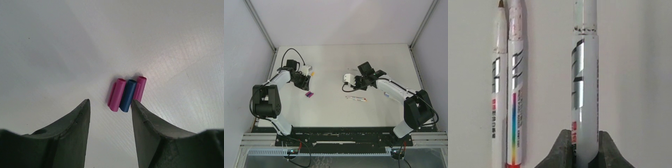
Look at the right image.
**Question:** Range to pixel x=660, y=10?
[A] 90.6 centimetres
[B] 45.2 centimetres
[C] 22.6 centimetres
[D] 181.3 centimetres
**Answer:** [C] 22.6 centimetres

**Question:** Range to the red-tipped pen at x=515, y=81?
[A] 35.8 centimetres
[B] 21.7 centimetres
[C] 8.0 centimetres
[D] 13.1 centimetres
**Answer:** [B] 21.7 centimetres

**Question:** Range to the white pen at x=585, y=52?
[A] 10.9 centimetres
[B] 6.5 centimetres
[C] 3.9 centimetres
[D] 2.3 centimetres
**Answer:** [A] 10.9 centimetres

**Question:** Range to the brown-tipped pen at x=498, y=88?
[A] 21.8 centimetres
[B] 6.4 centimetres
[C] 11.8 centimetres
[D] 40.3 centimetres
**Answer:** [A] 21.8 centimetres

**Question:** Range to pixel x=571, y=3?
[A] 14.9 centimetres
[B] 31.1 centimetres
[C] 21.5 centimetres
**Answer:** [C] 21.5 centimetres

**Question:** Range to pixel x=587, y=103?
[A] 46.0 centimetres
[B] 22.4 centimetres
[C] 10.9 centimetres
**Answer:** [C] 10.9 centimetres

